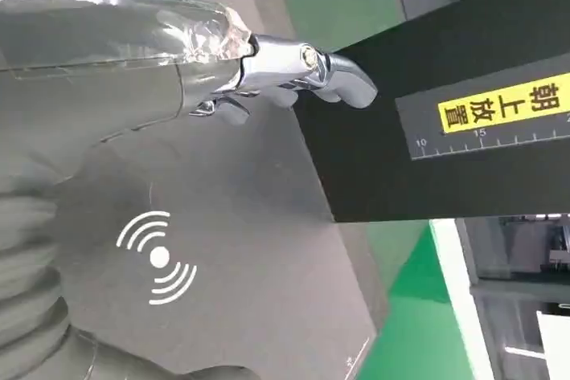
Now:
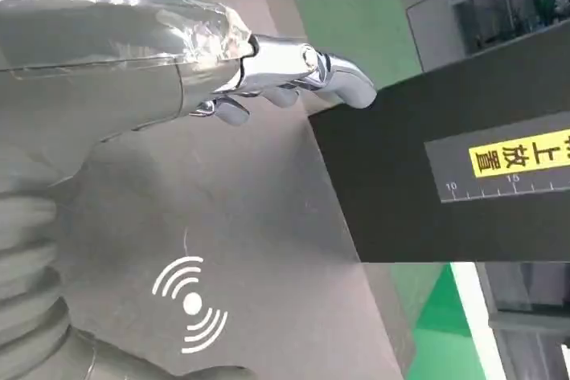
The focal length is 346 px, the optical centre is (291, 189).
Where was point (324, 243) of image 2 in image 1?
[298, 203]
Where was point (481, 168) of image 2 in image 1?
[450, 123]
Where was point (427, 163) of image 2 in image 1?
[398, 120]
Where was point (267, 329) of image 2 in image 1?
[238, 285]
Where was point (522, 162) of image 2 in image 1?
[488, 116]
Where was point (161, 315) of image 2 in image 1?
[129, 268]
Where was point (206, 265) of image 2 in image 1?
[173, 223]
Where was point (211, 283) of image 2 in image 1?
[179, 238]
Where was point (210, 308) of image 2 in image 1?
[178, 262]
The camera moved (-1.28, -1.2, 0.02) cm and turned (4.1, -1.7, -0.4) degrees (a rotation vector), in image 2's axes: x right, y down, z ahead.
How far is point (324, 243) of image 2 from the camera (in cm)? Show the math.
Same point in image 1: (298, 203)
Lens distortion: small
Without the rotation = (298, 203) rotated by (-4.1, 1.7, 0.4) degrees = (308, 228)
Parallax in x = 308 - 324 = -16 px
Pixels from centre = 308 - 291 = 17 px
Depth = (focal length · move right - pixels from centre · move ahead) / parallax = (346 · (-1.28) - 17 · 0.02) / (-16) = (-442.88 - 0.34) / (-16) = -443.22 / (-16) = 27.7 cm
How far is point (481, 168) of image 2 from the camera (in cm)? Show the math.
Same point in image 1: (450, 123)
Lens distortion: small
Without the rotation = (450, 123) rotated by (-4.1, 1.7, 0.4) degrees = (461, 149)
Parallax in x = 461 - 481 = -20 px
Pixels from centre = 461 - 291 = 170 px
Depth = (focal length · move right - pixels from centre · move ahead) / parallax = (346 · (-1.28) - 170 · 0.02) / (-20) = (-442.88 - 3.4) / (-20) = -446.28 / (-20) = 22.3 cm
